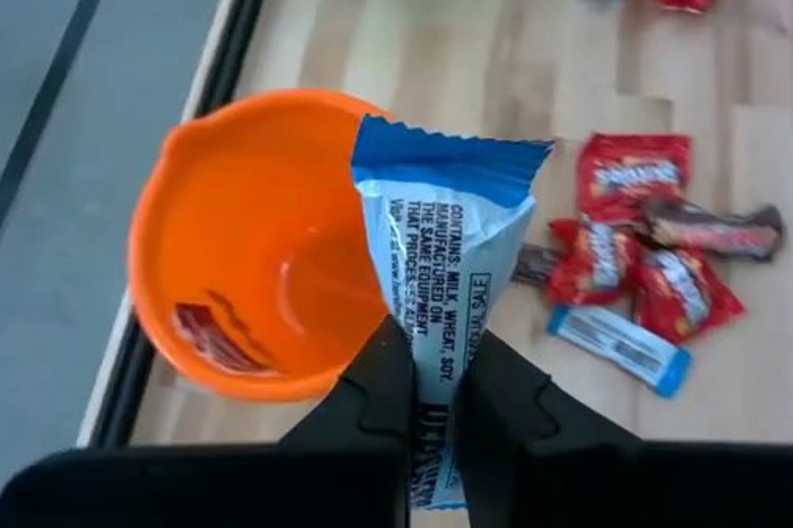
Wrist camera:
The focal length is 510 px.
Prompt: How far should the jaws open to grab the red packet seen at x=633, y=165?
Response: 7.8 centimetres

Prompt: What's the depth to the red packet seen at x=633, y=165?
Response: 37.6 centimetres

